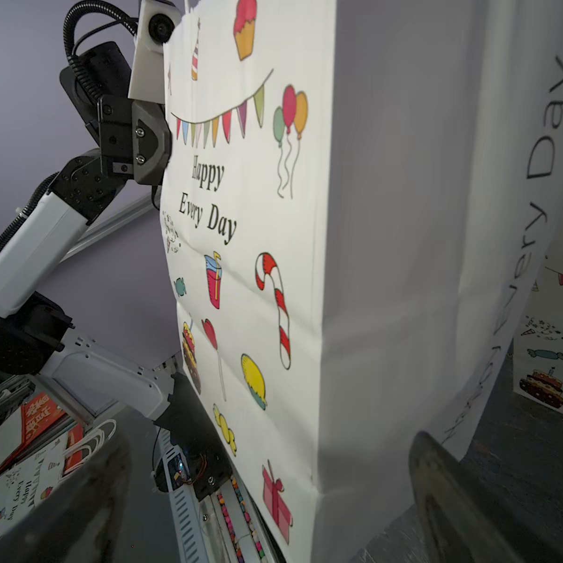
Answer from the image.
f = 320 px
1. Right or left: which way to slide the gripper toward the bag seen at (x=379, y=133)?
Right
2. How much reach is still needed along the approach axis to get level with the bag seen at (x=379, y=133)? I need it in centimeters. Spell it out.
Two centimetres
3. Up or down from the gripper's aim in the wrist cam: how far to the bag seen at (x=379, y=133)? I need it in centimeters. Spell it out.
Eight centimetres up
